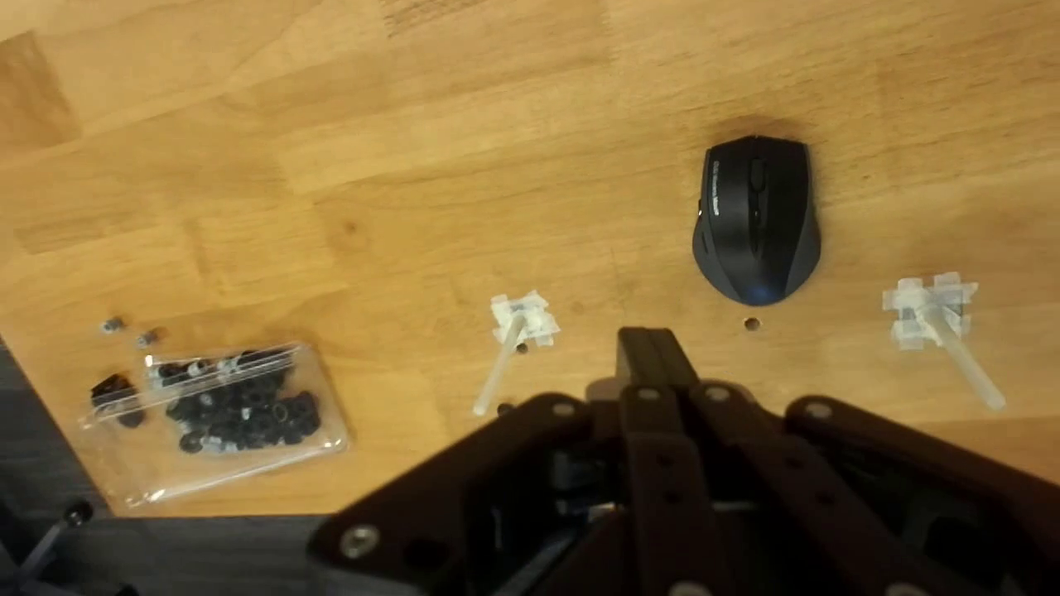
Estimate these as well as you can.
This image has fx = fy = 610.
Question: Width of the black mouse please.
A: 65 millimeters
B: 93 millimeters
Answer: A: 65 millimeters

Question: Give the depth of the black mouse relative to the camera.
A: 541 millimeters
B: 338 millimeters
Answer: B: 338 millimeters

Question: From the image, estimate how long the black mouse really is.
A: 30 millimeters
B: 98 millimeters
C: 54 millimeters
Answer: B: 98 millimeters

